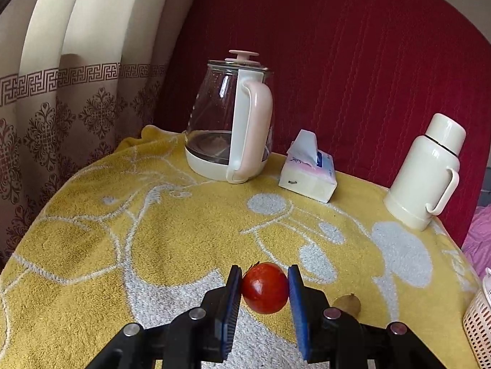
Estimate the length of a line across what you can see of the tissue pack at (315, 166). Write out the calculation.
Actual size ≈ 8.7 cm
Edge pixels: (287, 156), (335, 174)
Apparent size = √((335 - 287)² + (174 - 156)²) = 51 px
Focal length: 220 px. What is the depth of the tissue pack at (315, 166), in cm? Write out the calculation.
Depth = focal length · actual size / apparent size = 220 · 8.7 / 51 = 37.5 cm
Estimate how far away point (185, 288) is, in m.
0.181
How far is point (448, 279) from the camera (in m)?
0.274
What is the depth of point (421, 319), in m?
0.202
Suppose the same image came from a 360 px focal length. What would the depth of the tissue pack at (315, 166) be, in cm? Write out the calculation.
Depth = focal length · actual size / apparent size = 360 · 8.7 / 51 = 61.4 cm
